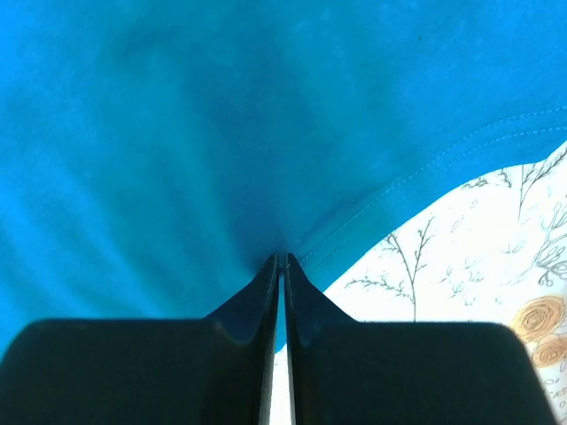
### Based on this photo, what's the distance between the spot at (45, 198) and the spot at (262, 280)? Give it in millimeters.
82 mm

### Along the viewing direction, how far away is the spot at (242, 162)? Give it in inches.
5.0 in

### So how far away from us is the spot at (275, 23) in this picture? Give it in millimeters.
107 mm

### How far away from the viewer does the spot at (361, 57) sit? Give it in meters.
0.116 m

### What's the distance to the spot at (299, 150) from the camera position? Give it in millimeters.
128 mm

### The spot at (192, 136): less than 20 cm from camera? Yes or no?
yes

